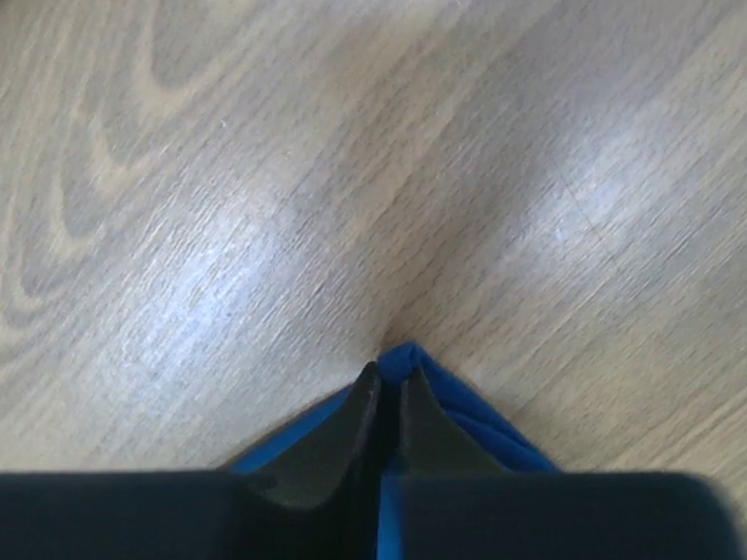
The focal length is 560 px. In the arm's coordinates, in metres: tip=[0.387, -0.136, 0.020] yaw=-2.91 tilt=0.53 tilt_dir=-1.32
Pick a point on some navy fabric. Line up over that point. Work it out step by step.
Navy fabric: pixel (474, 414)
Where the gripper would land: (394, 366)
Offset right in the image: about 0.022 m
Offset up in the image: about -0.014 m
Image right, in the arm's axes = (cos(yaw), sin(yaw)) = (cos(-2.91), sin(-2.91)) = (-0.973, -0.230)
Image up, in the arm's axes = (-sin(yaw), cos(yaw)) = (0.230, -0.973)
Move = offset right * image right + offset up * image up = 0.022 * (-0.973, -0.230) + (-0.014) * (0.230, -0.973) = (-0.025, 0.009) m
Goal = tip + move = (0.387, -0.136) + (-0.025, 0.009) = (0.362, -0.127) m
Length of the move = sqrt((-0.025)^2 + 0.009^2) = 0.027 m
Lined up already (within 0.02 m)? 0.027 >= 0.02, so no
